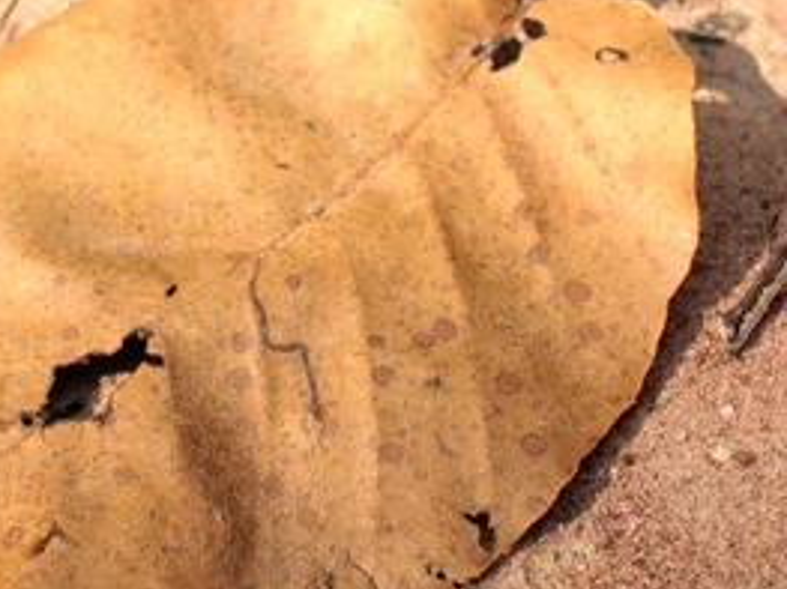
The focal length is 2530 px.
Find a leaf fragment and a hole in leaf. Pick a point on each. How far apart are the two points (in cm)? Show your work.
Leaf fragment: pixel (219, 327), depth ~ 34.0 cm
Hole in leaf: pixel (91, 381), depth ~ 33.8 cm
Offset across the image ~ 1.9 cm
Depth offset = 34.0 - 33.8 = 0.2 cm
Total distance = sqrt(offset across the image**2 + depth offset**2) = sqrt(1.9**2 + 0.2**2) = 1.9 cm
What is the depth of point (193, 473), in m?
0.330
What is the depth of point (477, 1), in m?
0.362
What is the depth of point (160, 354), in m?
0.339
